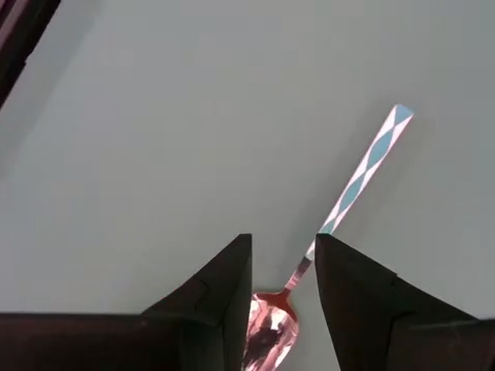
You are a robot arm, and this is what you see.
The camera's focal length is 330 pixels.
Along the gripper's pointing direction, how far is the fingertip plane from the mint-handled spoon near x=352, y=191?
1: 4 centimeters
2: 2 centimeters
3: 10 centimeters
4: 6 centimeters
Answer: 3
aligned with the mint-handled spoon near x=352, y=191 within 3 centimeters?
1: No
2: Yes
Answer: 1
